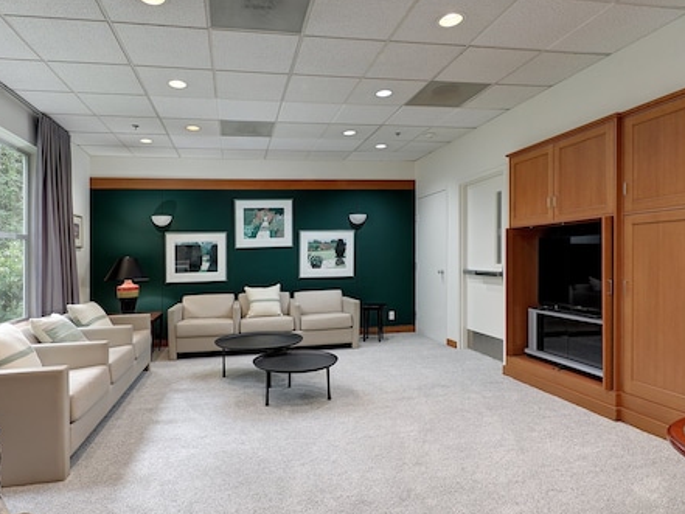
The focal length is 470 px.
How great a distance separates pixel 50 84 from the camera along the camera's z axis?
426 centimetres

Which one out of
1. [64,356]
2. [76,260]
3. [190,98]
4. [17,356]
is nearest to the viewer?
[17,356]

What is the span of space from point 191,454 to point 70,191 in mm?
4099

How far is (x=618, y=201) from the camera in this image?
380 cm

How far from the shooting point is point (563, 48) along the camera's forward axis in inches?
152

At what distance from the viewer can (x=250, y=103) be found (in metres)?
4.94

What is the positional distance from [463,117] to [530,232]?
1549mm

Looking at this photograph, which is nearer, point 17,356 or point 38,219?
point 17,356

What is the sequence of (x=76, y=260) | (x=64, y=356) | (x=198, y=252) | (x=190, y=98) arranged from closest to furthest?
(x=64, y=356), (x=190, y=98), (x=76, y=260), (x=198, y=252)

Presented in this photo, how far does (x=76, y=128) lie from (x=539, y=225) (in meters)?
5.41

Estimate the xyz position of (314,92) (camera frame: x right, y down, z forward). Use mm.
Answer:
(-283, -1611, 4676)

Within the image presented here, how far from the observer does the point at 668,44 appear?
11.6 feet

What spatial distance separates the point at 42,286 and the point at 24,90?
1.98 m

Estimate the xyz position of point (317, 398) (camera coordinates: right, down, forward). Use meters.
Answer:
(-0.24, 1.32, 4.31)

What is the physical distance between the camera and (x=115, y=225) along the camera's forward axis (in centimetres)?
711

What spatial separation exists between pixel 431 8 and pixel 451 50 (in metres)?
0.70

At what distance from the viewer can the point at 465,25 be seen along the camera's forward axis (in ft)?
11.2

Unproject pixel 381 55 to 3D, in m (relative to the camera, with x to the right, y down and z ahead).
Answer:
(0.31, -1.63, 3.88)

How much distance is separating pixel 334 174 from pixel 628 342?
5.17 metres

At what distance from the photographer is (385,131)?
6.12 m

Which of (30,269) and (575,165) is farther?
(30,269)

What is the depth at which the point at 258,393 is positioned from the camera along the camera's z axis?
4.49 meters

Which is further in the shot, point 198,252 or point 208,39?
point 198,252
